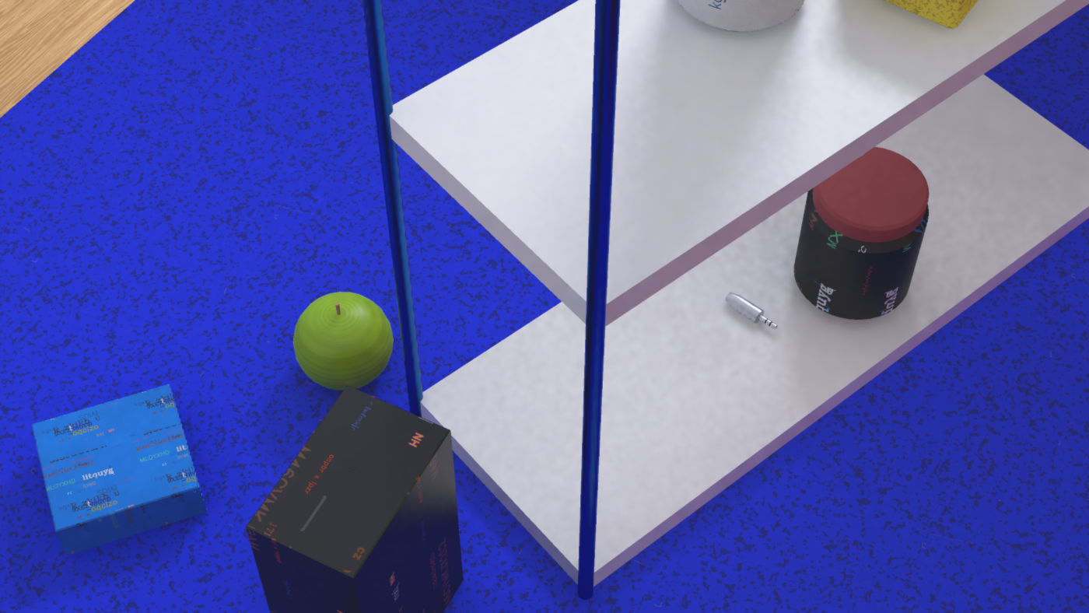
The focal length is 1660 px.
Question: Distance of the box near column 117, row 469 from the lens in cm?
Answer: 101.7 centimeters.

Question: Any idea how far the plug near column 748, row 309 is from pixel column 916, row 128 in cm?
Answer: 22.0 centimeters.

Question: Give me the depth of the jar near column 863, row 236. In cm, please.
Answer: 103.4 centimeters.

